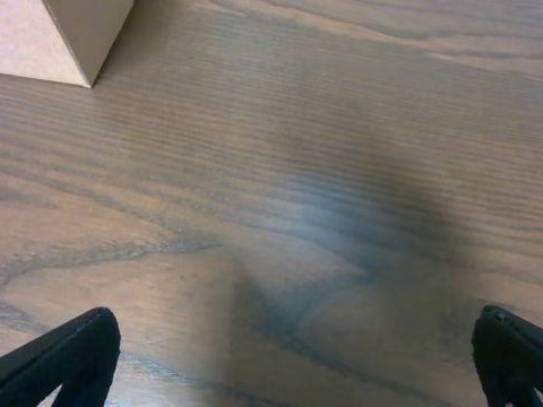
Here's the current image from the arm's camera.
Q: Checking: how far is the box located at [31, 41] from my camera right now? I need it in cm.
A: roughly 21.0 centimeters
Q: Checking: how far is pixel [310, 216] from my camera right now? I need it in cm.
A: roughly 20.2 centimeters
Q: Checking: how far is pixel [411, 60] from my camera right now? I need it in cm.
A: roughly 26.4 centimeters
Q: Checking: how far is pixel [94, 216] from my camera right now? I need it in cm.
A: roughly 19.7 centimeters
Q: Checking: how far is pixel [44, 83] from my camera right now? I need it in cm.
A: roughly 23.6 centimeters
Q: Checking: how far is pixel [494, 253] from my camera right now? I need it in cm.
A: roughly 19.7 centimeters
